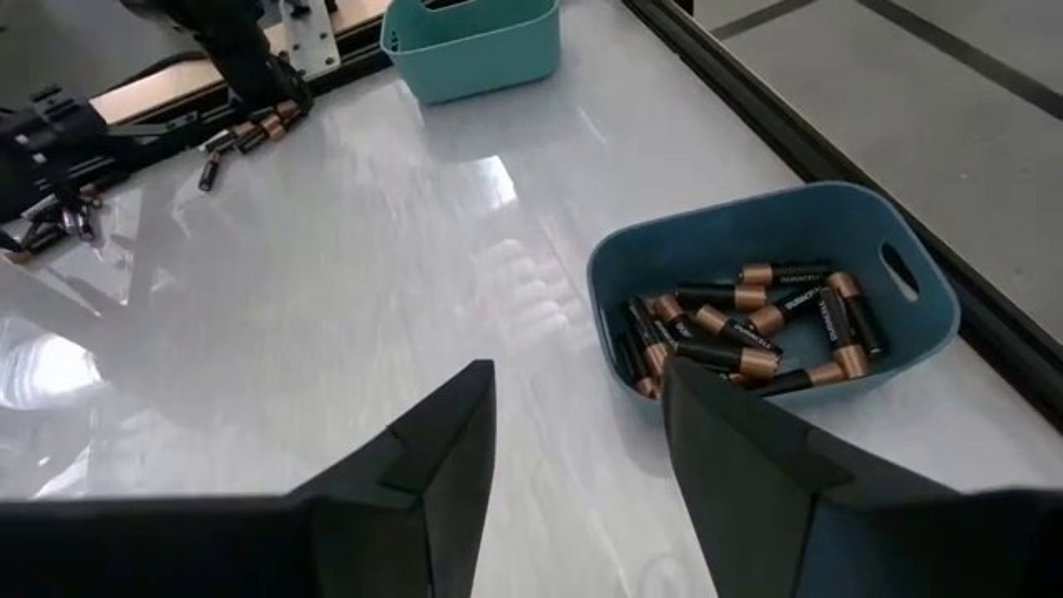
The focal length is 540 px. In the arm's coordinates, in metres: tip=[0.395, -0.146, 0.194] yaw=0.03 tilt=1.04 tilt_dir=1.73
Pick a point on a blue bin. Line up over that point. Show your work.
Blue bin: pixel (749, 233)
Spot straight below the gripper: (634, 573)
Gap right in the picture ≈ 0.087 m
Gap up in the picture ≈ 0.160 m
Picture right, in the arm's axes = (cos(yaw), sin(yaw)) = (cos(0.03), sin(0.03)) = (1.000, 0.030)
Picture up, in the arm's axes = (-sin(yaw), cos(yaw)) = (-0.030, 1.000)
Move = gap right * picture right + gap up * picture up = 0.087 * (1.000, 0.030) + 0.160 * (-0.030, 1.000) = (0.082, 0.163) m
New position = tip + move = (0.395, -0.146) + (0.082, 0.163) = (0.477, 0.017) m
Distance to move = sqrt(0.082^2 + 0.163^2) = 0.182 m
Already lined up (within 0.02 m)? 0.182 >= 0.02, so no
